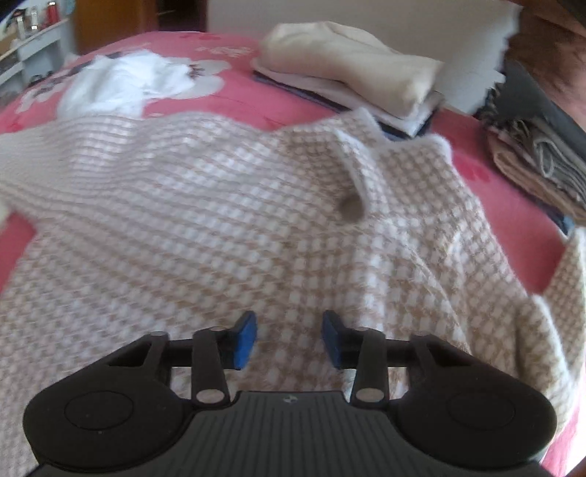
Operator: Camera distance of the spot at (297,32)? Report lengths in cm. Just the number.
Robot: 32.2
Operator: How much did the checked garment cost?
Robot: Can't tell from the photo.
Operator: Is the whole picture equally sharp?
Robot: No, the image is somewhat soft, and the background looks blurrier than the middle.
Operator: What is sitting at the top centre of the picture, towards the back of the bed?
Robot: It's a stack of folded fabric items, with a cream-coloured one on top.
